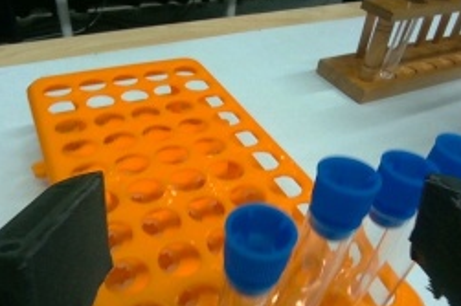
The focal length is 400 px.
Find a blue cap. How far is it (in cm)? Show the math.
Pixel: (259, 229)
Endpoints: (260, 204), (260, 292)
Span in pixels = 292 - 204 = 88 px
True span: about 2.0 cm
Depth = focal length * true span / span in pixels = 400 * 2.0 / 88 = 9.1 cm
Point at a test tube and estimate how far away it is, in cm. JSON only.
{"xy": [346, 185], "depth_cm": 10.2}
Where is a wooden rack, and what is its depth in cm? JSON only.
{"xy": [447, 57], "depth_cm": 43.4}
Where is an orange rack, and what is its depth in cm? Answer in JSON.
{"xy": [144, 121], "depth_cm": 24.1}
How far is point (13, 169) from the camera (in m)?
0.271
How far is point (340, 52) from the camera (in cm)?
46.0
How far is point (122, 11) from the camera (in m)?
2.120
